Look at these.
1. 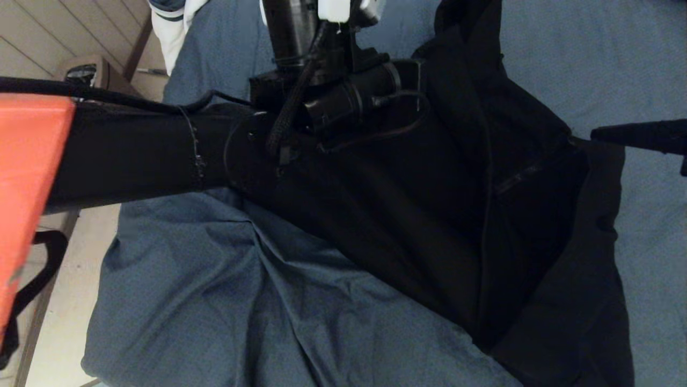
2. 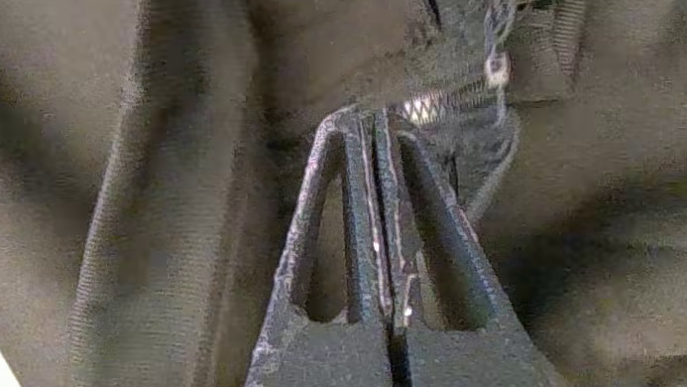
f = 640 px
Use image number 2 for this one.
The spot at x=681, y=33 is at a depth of 21.6 centimetres.
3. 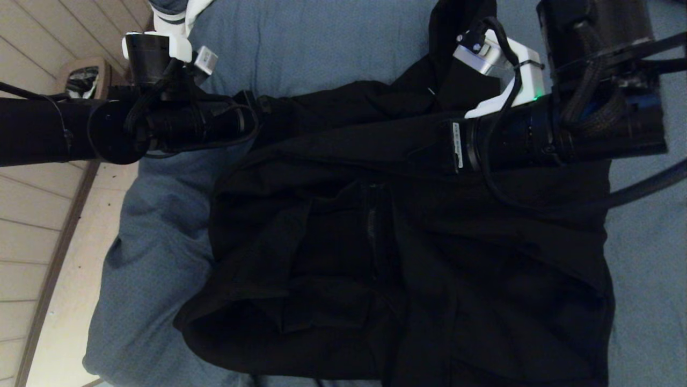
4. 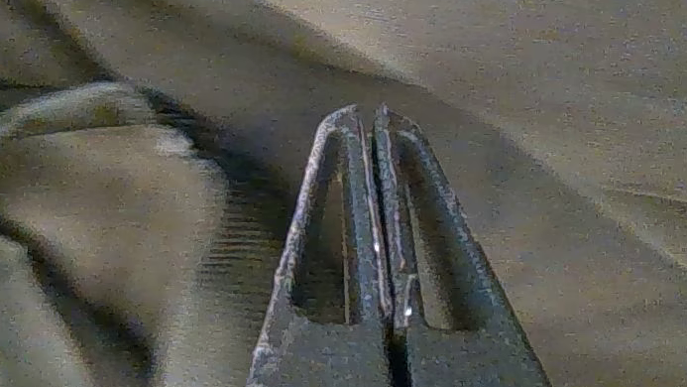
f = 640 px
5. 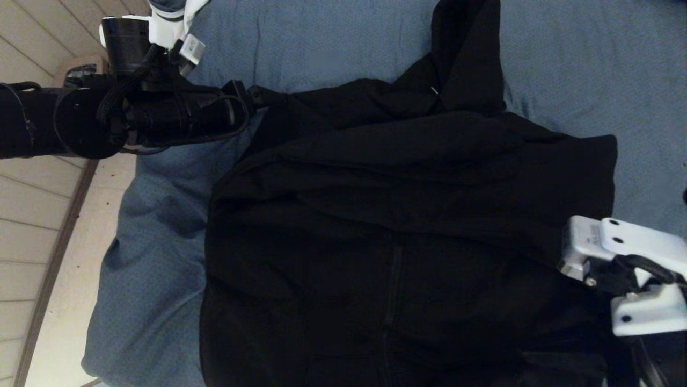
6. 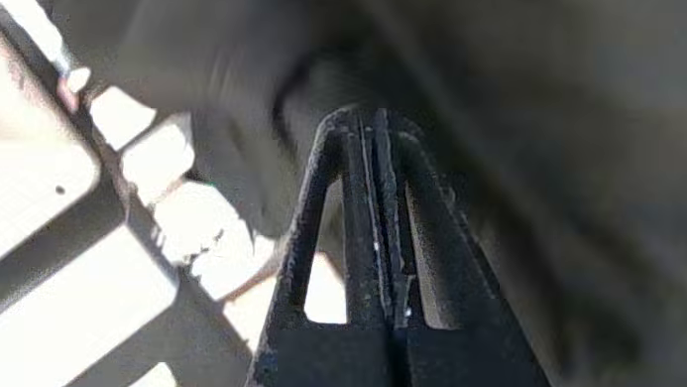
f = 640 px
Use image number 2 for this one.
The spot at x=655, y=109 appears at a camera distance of 22.0 centimetres.
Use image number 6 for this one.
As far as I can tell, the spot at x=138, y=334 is 38.0 centimetres from the camera.
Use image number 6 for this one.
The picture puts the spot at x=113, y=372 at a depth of 38.1 centimetres.
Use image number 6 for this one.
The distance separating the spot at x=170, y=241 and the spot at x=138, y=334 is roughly 5.9 centimetres.
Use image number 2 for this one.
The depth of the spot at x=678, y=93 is 21.7 centimetres.
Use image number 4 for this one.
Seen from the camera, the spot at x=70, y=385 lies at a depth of 25.1 centimetres.
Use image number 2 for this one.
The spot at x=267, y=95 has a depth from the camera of 20.6 centimetres.
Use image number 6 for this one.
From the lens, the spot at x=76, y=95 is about 38.4 centimetres away.
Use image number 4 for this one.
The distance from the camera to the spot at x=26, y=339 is 25.4 centimetres.
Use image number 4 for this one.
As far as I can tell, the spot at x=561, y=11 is 14.4 centimetres from the camera.
